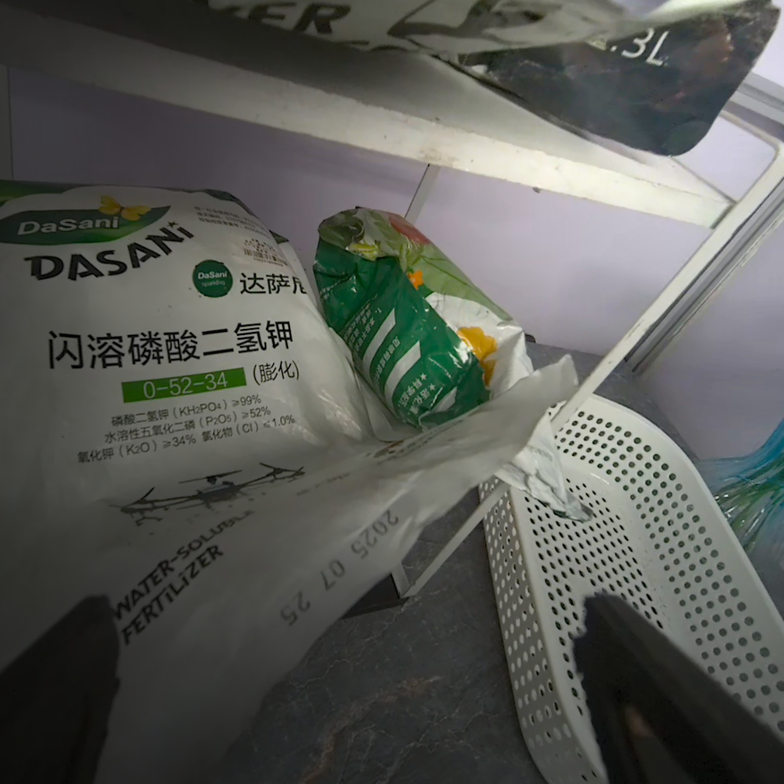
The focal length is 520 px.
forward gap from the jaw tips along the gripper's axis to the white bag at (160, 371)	124 mm
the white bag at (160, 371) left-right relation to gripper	left
